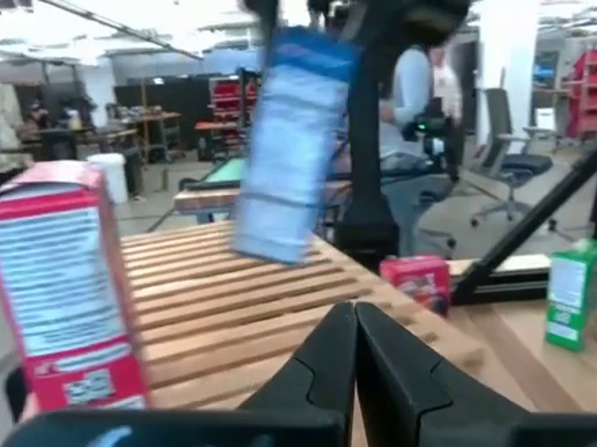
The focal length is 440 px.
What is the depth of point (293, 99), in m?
0.15
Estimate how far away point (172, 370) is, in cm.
25.6
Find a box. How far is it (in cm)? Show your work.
Position in the image: (578, 285)
Edge pixels: (571, 348), (583, 241)
Size in pixels = √((583 − 571)² + (348 − 241)²) = 108 px
True size ≈ 13.2 cm
Distance = focal length × true size / size in pixels = 440 × 13.2 / 108 = 53.8 cm
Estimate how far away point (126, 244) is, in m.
0.51
